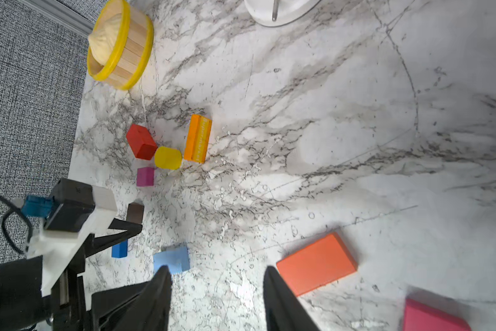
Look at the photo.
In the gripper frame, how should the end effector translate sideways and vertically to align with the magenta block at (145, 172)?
0.118 meters left, 0.092 meters down

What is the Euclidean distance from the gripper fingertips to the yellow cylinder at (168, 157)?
0.228 meters

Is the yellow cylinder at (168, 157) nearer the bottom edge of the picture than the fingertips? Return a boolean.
false

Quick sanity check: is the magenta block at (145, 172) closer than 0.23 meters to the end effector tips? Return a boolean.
false

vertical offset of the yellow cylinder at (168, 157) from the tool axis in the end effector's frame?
0.047 meters down

